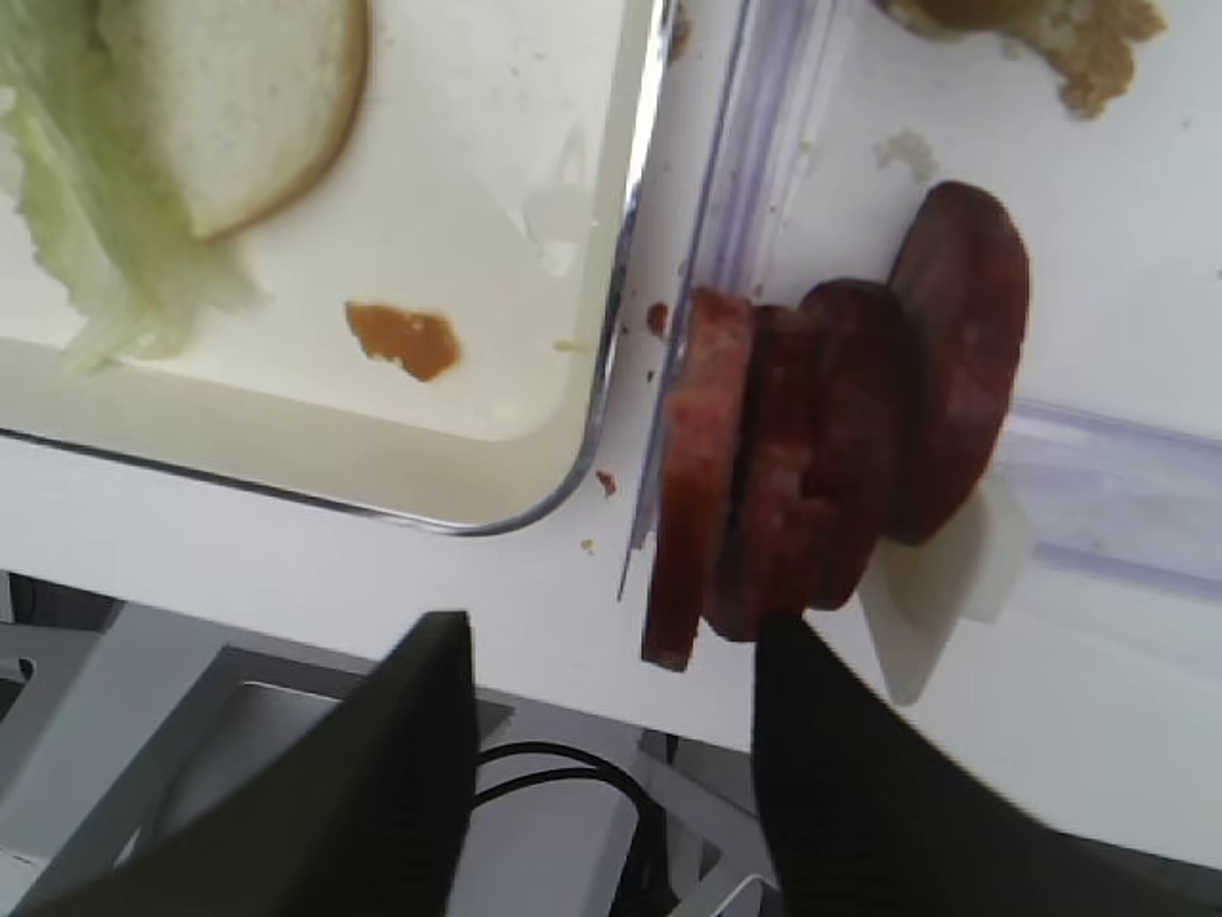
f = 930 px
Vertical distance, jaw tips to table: 9.2 cm
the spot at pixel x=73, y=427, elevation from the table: 2.3 cm
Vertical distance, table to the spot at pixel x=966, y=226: 3.6 cm
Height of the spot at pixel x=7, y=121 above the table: 2.2 cm
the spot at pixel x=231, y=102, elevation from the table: 1.5 cm
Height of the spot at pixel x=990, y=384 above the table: 5.4 cm
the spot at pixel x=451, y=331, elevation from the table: 0.0 cm
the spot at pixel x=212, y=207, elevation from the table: 1.6 cm
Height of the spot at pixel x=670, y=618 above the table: 7.4 cm
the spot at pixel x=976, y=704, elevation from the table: 0.0 cm
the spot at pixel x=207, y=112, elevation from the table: 1.6 cm
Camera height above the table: 18.6 cm
